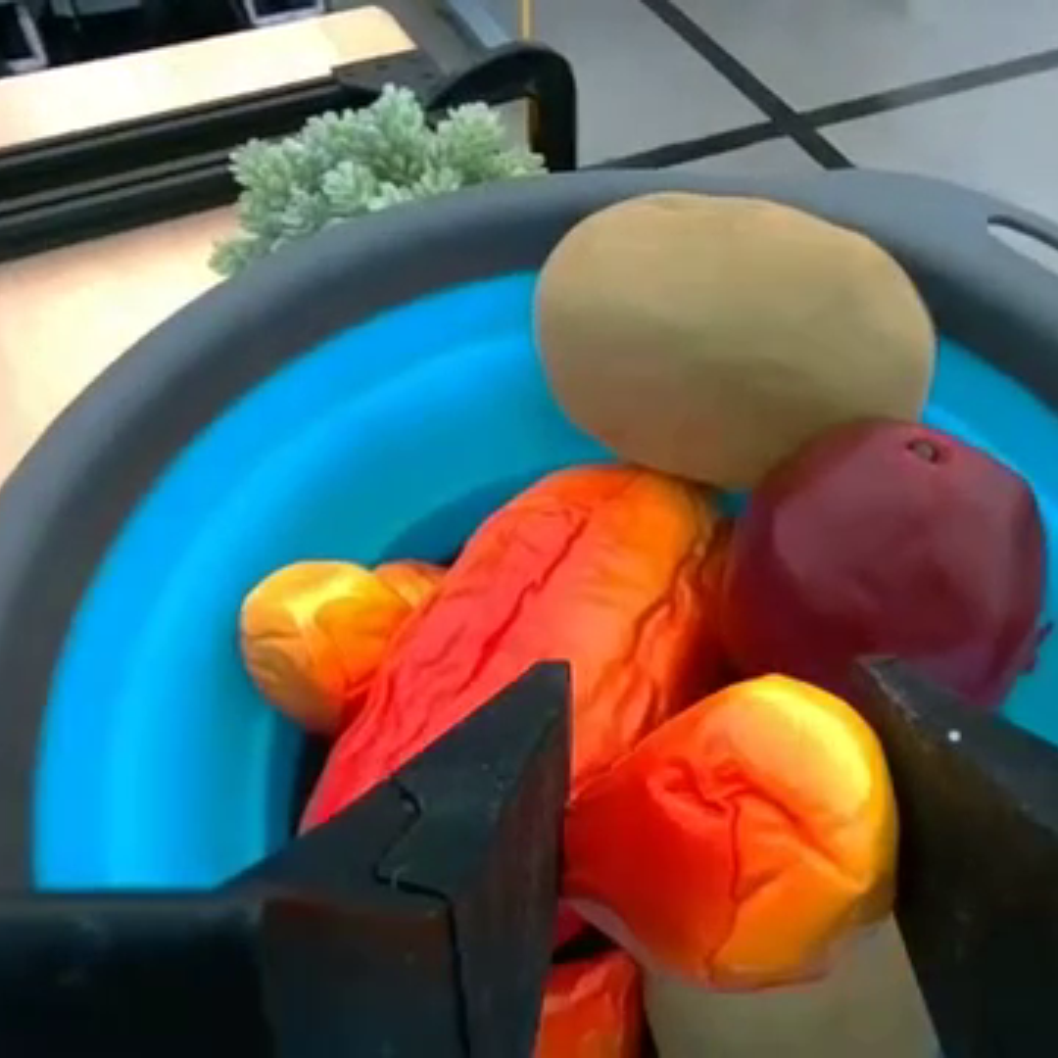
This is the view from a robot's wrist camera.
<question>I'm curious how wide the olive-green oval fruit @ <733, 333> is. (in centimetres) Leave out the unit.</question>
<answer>6.8</answer>
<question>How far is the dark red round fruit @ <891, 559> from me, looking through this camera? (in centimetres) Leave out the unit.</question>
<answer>12.3</answer>
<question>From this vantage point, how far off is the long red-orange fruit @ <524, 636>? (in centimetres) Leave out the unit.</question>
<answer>15.2</answer>
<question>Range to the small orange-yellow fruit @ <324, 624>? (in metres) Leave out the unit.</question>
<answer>0.160</answer>
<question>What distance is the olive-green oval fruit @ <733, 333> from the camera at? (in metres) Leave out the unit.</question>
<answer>0.150</answer>
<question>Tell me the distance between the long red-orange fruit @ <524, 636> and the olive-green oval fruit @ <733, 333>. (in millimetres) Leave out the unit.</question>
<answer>58</answer>
